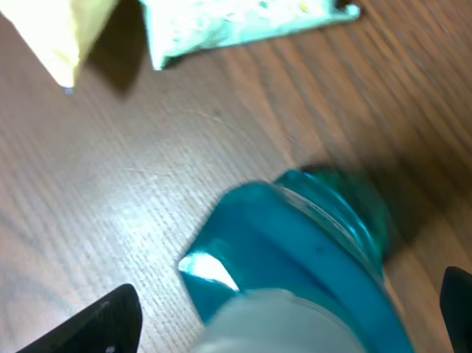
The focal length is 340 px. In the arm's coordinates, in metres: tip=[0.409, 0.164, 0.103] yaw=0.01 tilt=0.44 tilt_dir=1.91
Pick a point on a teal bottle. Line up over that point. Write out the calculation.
Teal bottle: pixel (293, 236)
Where the gripper would land: (307, 238)
Offset right in the picture: about 0.006 m (measured parallel to the ground, though from here the point appears left of the landing spot)
Offset up in the picture: about 0.023 m
Picture right, in the arm's axes = (cos(yaw), sin(yaw)) = (cos(0.01), sin(0.01)) = (1.000, 0.010)
Picture up, in the arm's axes = (-sin(yaw), cos(yaw)) = (-0.010, 1.000)
Move = offset right * picture right + offset up * picture up = 0.006 * (1.000, 0.010) + 0.023 * (-0.010, 1.000) = (0.006, 0.023) m
Goal = tip + move = (0.409, 0.164) + (0.006, 0.023) = (0.415, 0.187) m
Distance to move = sqrt(0.006^2 + 0.023^2) = 0.024 m
Lined up to begin with (within 0.02 m)? 0.024 >= 0.02, so no
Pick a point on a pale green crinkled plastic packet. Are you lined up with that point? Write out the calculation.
Pale green crinkled plastic packet: pixel (193, 23)
Where the gripper would land: (307, 238)
Offset right in the picture: about -0.062 m
Offset up in the picture: about 0.121 m
Picture right, in the arm's axes = (cos(yaw), sin(yaw)) = (cos(0.01), sin(0.01)) = (1.000, 0.010)
Picture up, in the arm's axes = (-sin(yaw), cos(yaw)) = (-0.010, 1.000)
Move = offset right * picture right + offset up * picture up = -0.062 * (1.000, 0.010) + 0.121 * (-0.010, 1.000) = (-0.063, 0.120) m
Goal = tip + move = (0.409, 0.164) + (-0.063, 0.120) = (0.346, 0.284) m
Distance to move = sqrt((-0.063)^2 + 0.120^2) = 0.136 m
Lined up (within 0.02 m)? 0.136 >= 0.02, so no
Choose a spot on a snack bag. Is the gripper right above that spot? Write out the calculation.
Snack bag: pixel (58, 22)
Where the gripper would land: (307, 238)
Offset right in the picture: about -0.127 m
Offset up in the picture: about 0.116 m
Picture right, in the arm's axes = (cos(yaw), sin(yaw)) = (cos(0.01), sin(0.01)) = (1.000, 0.010)
Picture up, in the arm's axes = (-sin(yaw), cos(yaw)) = (-0.010, 1.000)
Move = offset right * picture right + offset up * picture up = -0.127 * (1.000, 0.010) + 0.116 * (-0.010, 1.000) = (-0.128, 0.115) m
Goal = tip + move = (0.409, 0.164) + (-0.128, 0.115) = (0.281, 0.279) m
Distance to move = sqrt((-0.128)^2 + 0.115^2) = 0.172 m
Lined up (within 0.02 m)? 0.172 >= 0.02, so no
